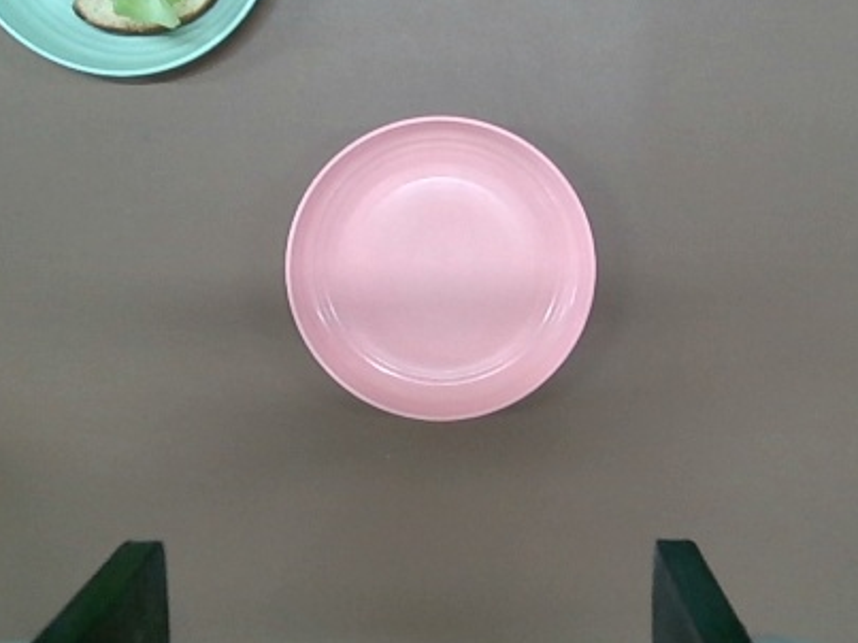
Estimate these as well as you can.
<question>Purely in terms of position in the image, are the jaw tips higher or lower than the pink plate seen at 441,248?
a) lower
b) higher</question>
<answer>a</answer>
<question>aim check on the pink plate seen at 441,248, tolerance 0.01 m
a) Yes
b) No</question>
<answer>b</answer>
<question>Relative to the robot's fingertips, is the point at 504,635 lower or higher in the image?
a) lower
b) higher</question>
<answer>a</answer>
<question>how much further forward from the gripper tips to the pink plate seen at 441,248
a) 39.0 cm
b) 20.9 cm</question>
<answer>a</answer>
